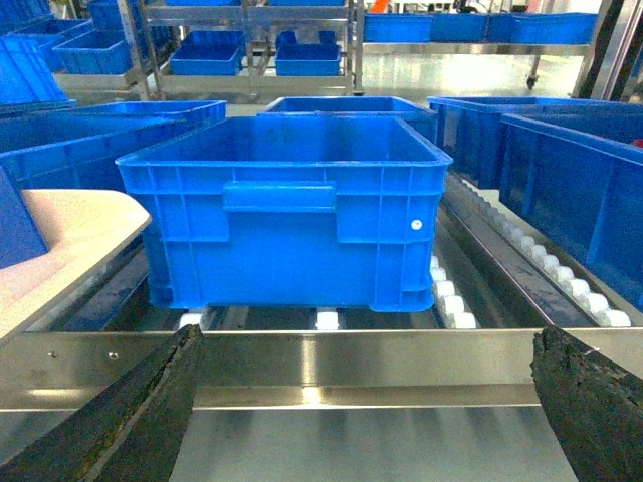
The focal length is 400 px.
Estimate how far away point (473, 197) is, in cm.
79.3
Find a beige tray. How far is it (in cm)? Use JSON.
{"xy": [61, 247], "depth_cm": 34.7}
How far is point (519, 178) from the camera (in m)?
0.74
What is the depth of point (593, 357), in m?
0.09
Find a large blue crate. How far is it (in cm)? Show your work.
Pixel: (286, 217)
Edges: (150, 211), (436, 211)
Size in pixels = 436 - 150 = 286 px
Actual size: about 28.0 cm
Distance from the camera = focal length * actual size / size in pixels = 400 * 28.0 / 286 = 39.2 cm
